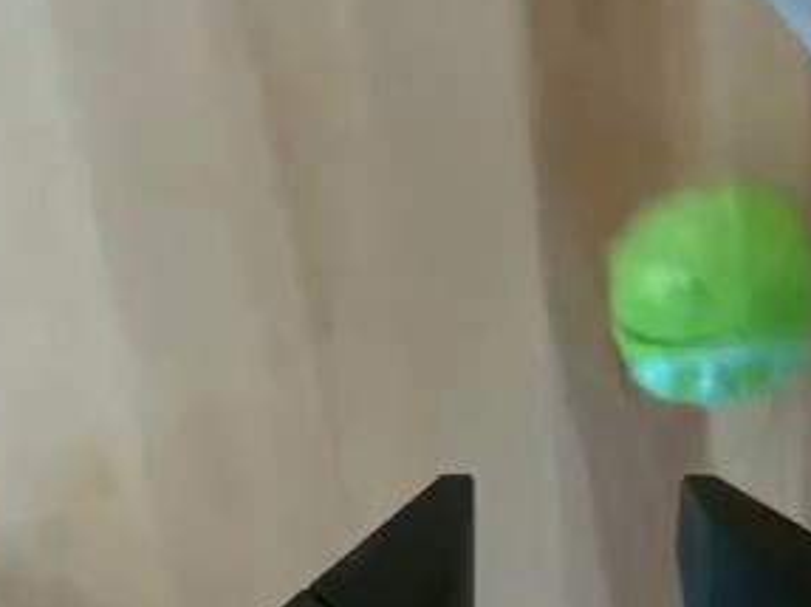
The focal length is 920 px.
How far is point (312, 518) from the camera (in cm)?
29.9
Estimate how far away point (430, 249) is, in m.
0.258
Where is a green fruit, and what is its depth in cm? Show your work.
Pixel: (713, 295)
Edge pixels: (709, 188), (723, 402)
Span in the image = sqrt((723 - 709)^2 + (402 - 188)^2) = 214 px
Physical span: about 5.0 cm
Depth = focal length * physical span / span in the image = 920 * 5.0 / 214 = 21.5 cm
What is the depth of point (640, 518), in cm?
27.6
